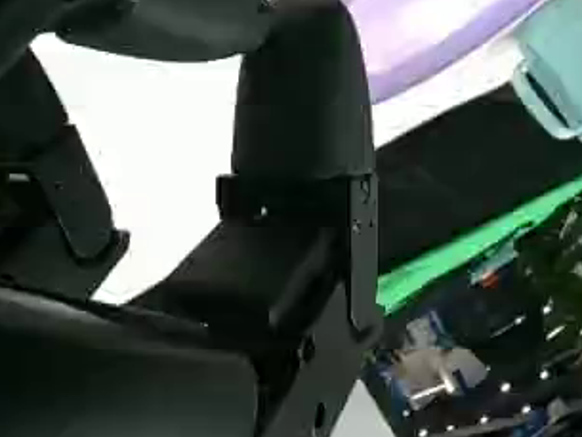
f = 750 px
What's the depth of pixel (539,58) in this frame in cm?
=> 54.8 centimeters.
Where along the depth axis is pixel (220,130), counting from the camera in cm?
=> 37.4 centimeters.
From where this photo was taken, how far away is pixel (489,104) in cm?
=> 105.3 centimeters.
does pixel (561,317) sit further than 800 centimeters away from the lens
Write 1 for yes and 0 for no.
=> 0
